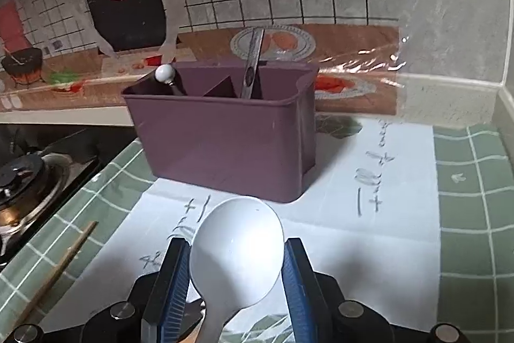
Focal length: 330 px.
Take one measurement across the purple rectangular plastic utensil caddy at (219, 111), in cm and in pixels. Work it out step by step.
Real size ≈ 13.6 cm
Opposite edges: (215, 188), (222, 60)
Size in the image = √((222 − 215)² + (188 − 60)²) = 128 px
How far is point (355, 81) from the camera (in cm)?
38.9
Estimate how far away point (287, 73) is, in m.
0.306
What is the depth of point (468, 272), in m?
0.199
